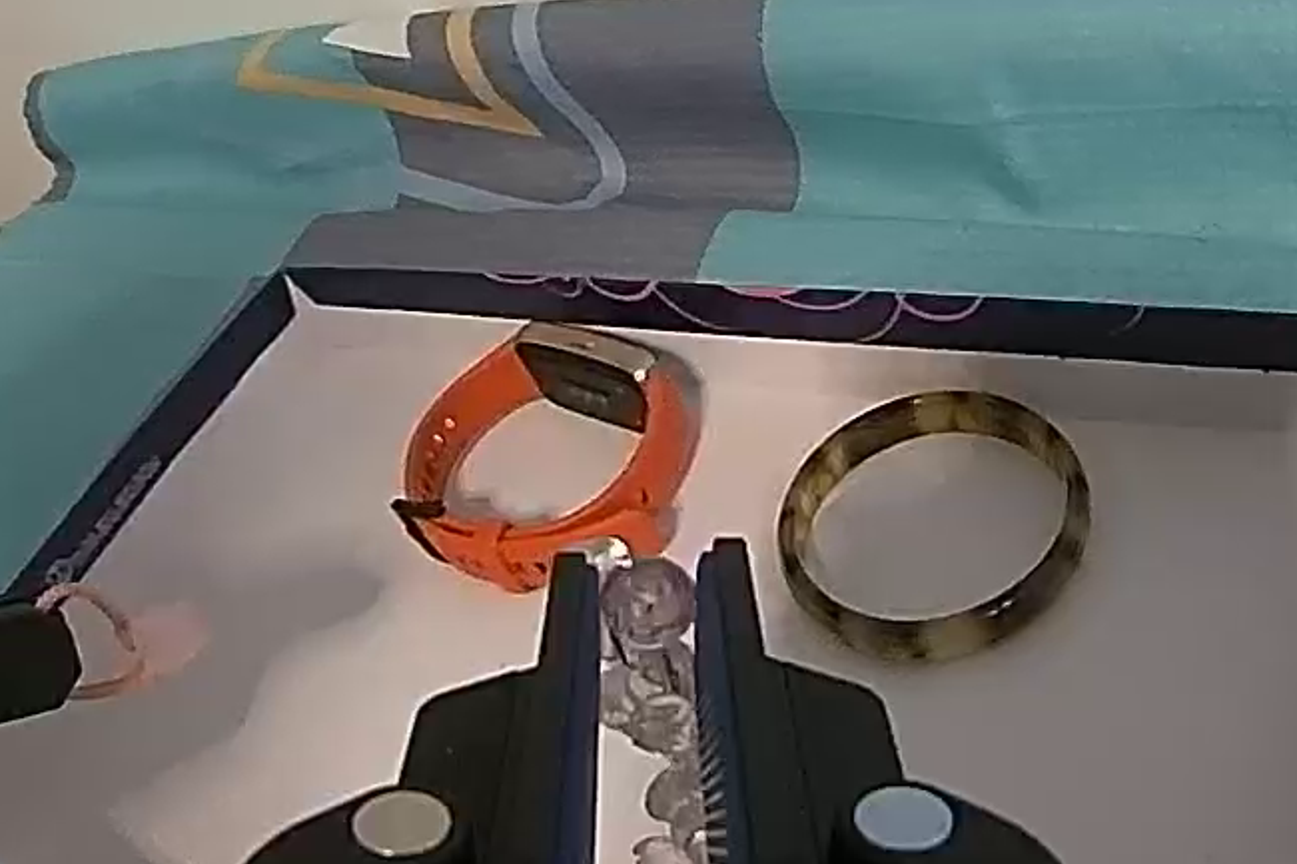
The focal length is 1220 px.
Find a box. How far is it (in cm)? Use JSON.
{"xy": [1212, 713], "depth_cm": 18.2}
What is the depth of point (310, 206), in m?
0.466
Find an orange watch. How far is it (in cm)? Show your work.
Location: (581, 370)
Endpoints: (507, 589), (587, 330)
Size in the image = sqrt((587 - 507)^2 + (589 - 330)^2) = 271 px
Real size: about 6.2 cm
Depth = focal length * real size / size in the image = 1220 * 6.2 / 271 = 27.9 cm
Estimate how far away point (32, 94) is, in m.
0.581
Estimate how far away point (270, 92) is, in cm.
46.8
